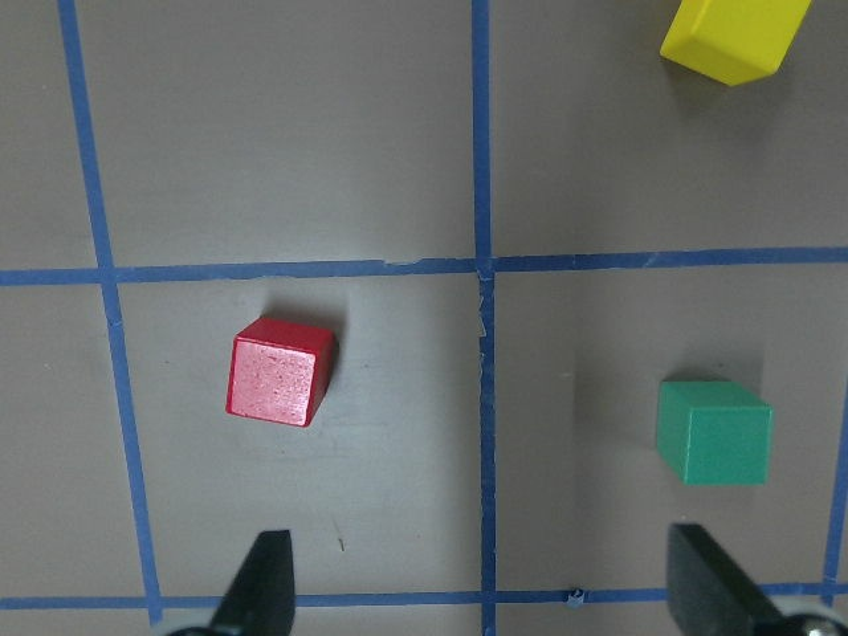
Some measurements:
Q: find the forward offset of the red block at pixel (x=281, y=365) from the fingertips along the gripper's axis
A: 7 inches.
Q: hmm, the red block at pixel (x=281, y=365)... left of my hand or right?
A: Left.
